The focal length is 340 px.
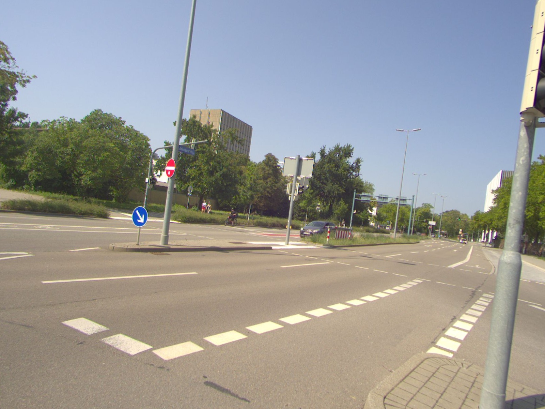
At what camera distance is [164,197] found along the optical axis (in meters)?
51.1

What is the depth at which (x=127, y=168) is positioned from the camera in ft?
88.9

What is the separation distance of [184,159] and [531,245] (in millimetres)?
65120

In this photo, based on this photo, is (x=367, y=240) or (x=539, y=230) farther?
(x=539, y=230)

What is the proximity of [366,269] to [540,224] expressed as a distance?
55.4 m

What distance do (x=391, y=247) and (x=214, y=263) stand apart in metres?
20.0

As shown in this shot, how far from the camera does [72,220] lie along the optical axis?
59.4ft

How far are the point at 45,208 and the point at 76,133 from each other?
28.8ft

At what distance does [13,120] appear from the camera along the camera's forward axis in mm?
18471

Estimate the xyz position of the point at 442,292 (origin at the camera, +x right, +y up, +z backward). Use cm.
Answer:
(449, -223, -876)

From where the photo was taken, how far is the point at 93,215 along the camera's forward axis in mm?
22212

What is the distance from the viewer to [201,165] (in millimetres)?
39903

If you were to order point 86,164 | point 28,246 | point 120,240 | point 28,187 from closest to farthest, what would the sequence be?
point 28,246 < point 120,240 < point 86,164 < point 28,187

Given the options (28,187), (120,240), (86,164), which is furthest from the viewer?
(28,187)

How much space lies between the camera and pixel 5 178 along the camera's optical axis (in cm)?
3278

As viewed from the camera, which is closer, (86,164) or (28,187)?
(86,164)

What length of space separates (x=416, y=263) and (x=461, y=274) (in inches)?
101

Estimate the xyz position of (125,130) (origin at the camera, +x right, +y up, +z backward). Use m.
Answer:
(-12.83, 6.24, -29.68)

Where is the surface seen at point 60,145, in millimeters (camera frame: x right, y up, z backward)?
(-16717, 4450, -26822)

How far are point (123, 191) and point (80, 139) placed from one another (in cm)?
1173

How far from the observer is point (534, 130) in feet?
8.75

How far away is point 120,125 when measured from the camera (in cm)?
2966

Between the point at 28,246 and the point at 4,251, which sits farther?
the point at 28,246
